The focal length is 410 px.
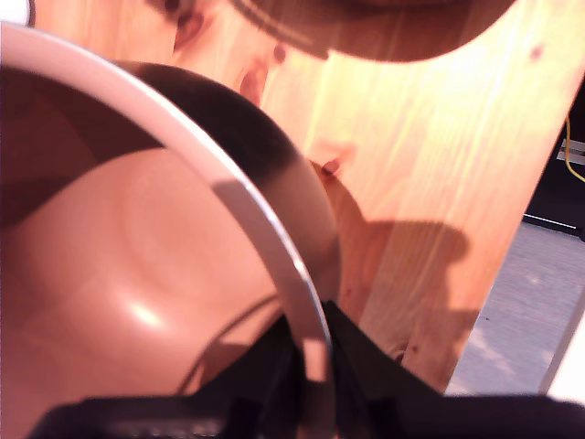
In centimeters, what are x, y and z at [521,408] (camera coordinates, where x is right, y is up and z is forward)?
(3.0, -2.5, 5.5)

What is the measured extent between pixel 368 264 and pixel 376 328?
0.06 metres

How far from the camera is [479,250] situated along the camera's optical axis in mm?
315

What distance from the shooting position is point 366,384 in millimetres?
82

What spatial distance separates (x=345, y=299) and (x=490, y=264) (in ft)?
0.39

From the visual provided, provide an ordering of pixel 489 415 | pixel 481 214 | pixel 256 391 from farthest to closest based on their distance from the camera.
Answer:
pixel 481 214
pixel 256 391
pixel 489 415

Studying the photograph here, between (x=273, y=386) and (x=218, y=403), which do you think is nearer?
(x=218, y=403)

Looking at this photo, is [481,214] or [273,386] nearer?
[273,386]

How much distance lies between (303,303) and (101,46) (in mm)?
382

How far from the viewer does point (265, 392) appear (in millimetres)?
80

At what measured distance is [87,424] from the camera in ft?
0.18

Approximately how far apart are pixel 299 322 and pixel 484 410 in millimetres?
51

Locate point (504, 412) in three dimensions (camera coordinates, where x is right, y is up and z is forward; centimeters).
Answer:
(2.7, -2.5, 5.4)

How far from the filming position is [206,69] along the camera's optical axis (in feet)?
1.16

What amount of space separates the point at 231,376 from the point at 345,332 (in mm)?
33

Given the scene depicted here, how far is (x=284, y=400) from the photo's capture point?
0.09 meters

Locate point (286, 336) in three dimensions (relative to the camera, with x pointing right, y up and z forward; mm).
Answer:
(-2, -30, 106)

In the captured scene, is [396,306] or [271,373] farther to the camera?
[396,306]

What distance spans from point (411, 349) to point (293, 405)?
0.884 feet

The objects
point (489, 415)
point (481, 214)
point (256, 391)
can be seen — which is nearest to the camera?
point (489, 415)

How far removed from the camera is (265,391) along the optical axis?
81mm

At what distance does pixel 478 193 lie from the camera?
1.008 feet

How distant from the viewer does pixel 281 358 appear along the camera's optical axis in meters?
0.09
